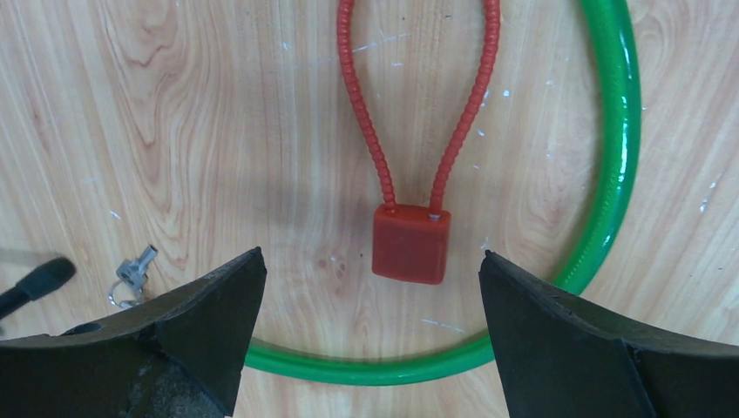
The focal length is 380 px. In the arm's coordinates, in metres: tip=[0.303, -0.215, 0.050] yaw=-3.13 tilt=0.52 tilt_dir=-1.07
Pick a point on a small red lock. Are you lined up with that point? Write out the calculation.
Small red lock: pixel (411, 234)
Going straight down, the gripper lands at: (384, 234)
Error right in the image ~ 0.012 m
Error up in the image ~ 0.002 m
Image right, in the arm's axes = (cos(yaw), sin(yaw)) = (cos(-3.13), sin(-3.13)) = (-1.000, -0.012)
Image up, in the arm's axes = (-sin(yaw), cos(yaw)) = (0.012, -1.000)
Move = error right * image right + error up * image up = 0.012 * (-1.000, -0.012) + 0.002 * (0.012, -1.000) = (-0.012, -0.002) m
Goal = tip + move = (0.303, -0.215) + (-0.012, -0.002) = (0.291, -0.217) m
Length of the move = sqrt((-0.012)**2 + (-0.002)**2) = 0.012 m
Lined up (within 0.02 m)? 0.012 < 0.02, so yes
